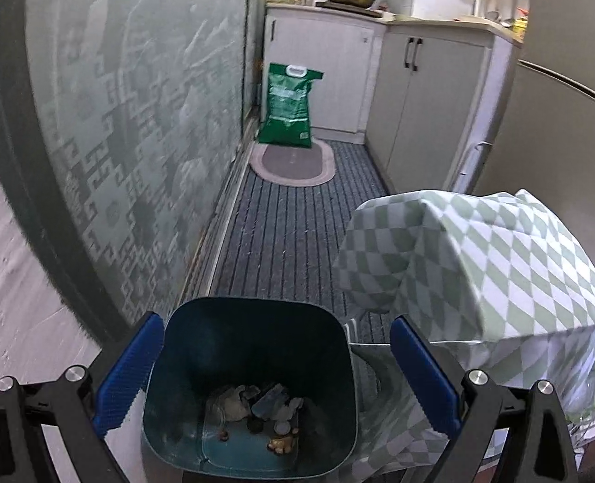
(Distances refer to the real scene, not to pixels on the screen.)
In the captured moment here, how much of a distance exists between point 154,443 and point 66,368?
0.512 feet

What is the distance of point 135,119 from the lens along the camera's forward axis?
0.844ft

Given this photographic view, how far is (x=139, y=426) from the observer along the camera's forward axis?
21.8 centimetres

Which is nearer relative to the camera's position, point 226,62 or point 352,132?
point 226,62

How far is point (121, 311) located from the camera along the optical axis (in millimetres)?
275

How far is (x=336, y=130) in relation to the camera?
1.488 meters

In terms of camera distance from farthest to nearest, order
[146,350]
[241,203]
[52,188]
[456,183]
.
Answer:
[241,203] → [456,183] → [52,188] → [146,350]

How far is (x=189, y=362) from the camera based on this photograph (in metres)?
0.377

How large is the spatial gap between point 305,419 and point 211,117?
2.161 feet

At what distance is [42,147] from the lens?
4.90 inches

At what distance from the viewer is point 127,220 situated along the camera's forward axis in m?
0.279

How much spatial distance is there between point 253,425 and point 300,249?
0.525 meters

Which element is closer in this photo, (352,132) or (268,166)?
(268,166)

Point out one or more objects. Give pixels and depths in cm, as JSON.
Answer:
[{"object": "green sack", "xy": [289, 105], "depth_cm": 127.9}, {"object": "grey striped floor mat", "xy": [296, 225], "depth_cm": 93.2}, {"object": "teal trash bin", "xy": [250, 386], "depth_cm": 48.5}, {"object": "frosted patterned sliding door", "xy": [139, 114], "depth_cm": 26.4}, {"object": "oval rug", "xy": [294, 163], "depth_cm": 124.2}]

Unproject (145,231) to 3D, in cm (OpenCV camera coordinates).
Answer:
(-19.7, -1.2, 33.0)

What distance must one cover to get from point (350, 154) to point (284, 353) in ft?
3.976

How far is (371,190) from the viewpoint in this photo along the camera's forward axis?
3.851ft

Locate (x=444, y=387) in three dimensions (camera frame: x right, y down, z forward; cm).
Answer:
(4.6, 4.4, 7.0)
